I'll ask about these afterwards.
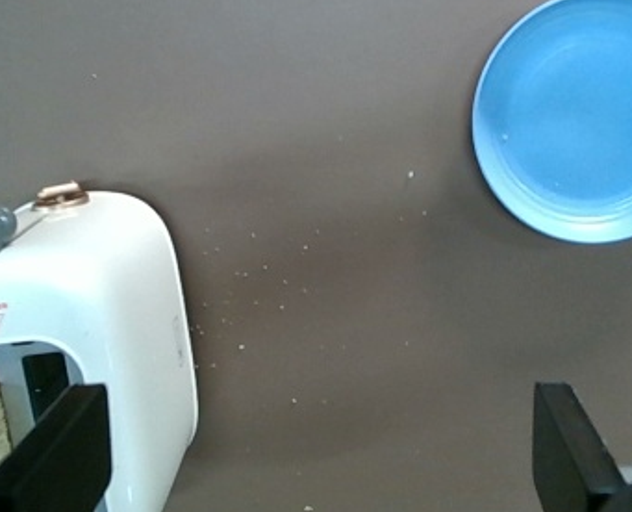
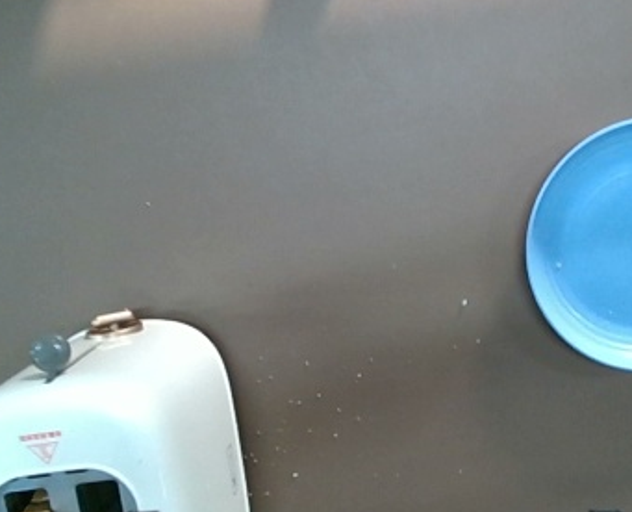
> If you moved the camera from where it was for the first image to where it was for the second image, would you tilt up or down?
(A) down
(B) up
B
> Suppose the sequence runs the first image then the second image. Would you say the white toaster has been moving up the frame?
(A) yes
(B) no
B
